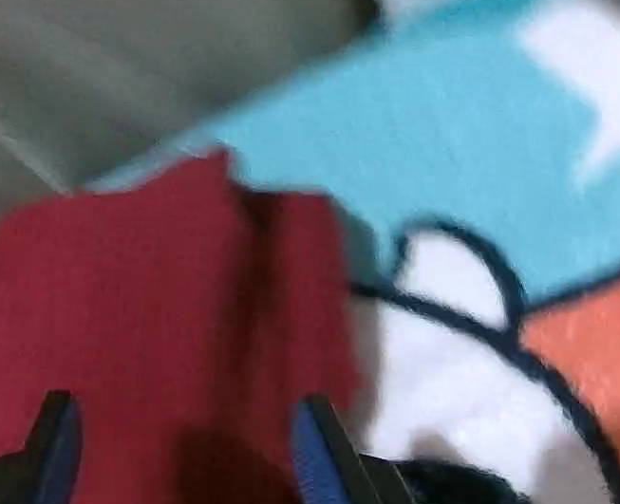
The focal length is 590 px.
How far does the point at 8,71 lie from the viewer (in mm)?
297

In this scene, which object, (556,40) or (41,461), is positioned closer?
(41,461)

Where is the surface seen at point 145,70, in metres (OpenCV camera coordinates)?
(-0.094, -0.107, 0.322)

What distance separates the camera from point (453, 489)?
172mm

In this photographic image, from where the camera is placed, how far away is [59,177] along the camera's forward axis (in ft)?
1.272

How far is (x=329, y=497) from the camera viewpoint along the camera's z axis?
9.5 centimetres

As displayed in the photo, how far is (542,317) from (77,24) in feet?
0.875

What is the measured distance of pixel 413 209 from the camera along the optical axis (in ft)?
0.737

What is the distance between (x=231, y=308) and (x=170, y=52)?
18.9 centimetres

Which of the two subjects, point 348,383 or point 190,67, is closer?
point 348,383

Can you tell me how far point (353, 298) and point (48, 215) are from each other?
0.138 m

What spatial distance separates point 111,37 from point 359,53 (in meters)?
0.137

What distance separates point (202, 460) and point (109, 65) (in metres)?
0.241

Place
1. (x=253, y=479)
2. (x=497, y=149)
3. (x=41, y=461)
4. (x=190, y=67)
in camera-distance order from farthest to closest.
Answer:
(x=190, y=67) → (x=497, y=149) → (x=253, y=479) → (x=41, y=461)

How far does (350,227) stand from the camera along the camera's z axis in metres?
0.236

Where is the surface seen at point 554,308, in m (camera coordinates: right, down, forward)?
(0.082, 0.018, 0.182)

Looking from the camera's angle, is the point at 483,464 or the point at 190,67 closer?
the point at 483,464

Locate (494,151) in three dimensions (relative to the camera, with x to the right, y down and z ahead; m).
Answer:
(0.072, -0.038, 0.215)

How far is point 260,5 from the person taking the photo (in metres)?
0.297

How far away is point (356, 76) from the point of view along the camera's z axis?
0.870 feet

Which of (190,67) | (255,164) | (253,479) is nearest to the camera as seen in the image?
(253,479)

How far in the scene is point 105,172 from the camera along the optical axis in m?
0.389

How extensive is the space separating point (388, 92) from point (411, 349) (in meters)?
0.115
